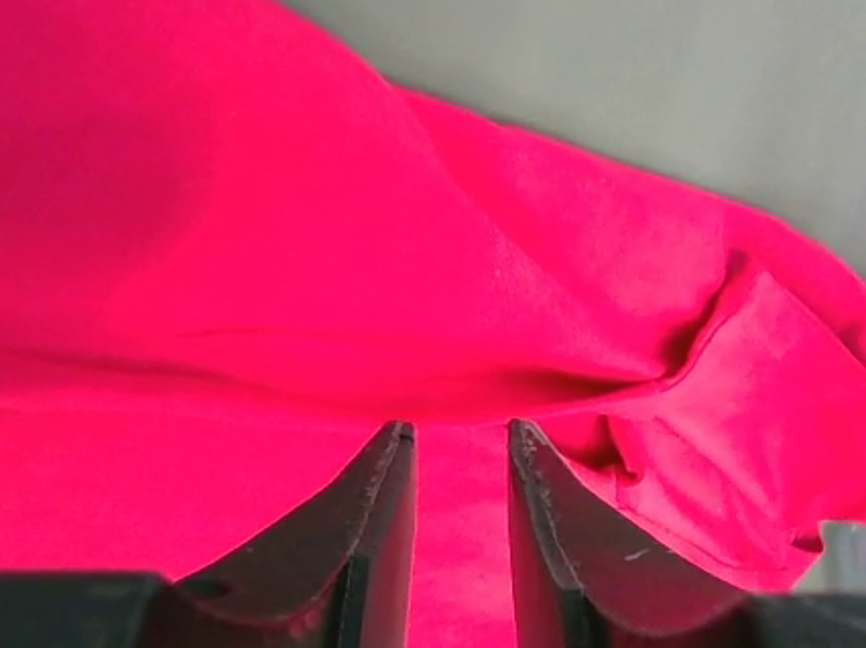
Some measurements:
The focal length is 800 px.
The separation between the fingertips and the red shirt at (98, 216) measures 92 millimetres.
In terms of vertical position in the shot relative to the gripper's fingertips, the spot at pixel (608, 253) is further up.
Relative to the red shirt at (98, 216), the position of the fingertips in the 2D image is lower.
